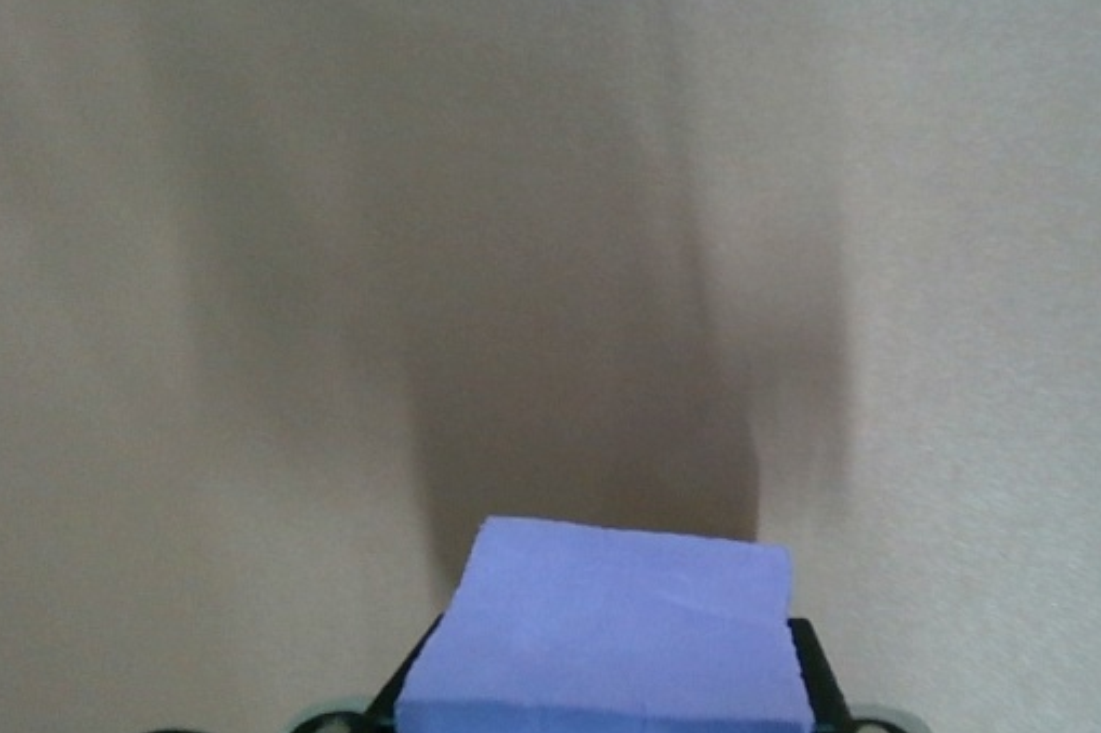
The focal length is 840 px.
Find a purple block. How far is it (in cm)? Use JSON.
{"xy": [606, 716], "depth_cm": 11.8}
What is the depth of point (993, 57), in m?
0.164
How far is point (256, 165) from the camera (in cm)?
18.8
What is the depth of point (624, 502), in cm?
19.1
